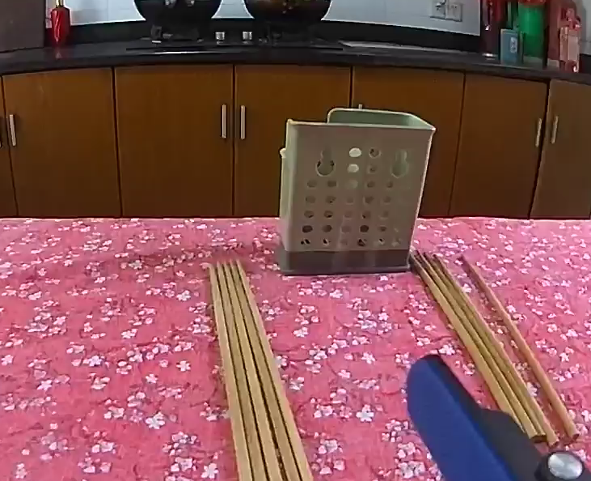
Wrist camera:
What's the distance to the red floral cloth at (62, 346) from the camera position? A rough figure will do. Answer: Somewhere near 13in.
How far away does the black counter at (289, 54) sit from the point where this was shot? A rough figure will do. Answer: 58in from the camera.
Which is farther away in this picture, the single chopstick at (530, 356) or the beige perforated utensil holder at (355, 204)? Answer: The more distant is the beige perforated utensil holder.
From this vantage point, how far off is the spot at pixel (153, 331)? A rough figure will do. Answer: Close to 14in.
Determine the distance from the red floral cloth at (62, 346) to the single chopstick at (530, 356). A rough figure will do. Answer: My estimate is 14in.
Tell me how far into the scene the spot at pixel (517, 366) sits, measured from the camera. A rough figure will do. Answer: It's about 14in away.
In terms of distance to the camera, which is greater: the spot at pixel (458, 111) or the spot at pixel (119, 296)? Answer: The spot at pixel (458, 111).
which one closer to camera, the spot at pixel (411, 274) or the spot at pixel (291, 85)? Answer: I'd say the spot at pixel (411, 274).
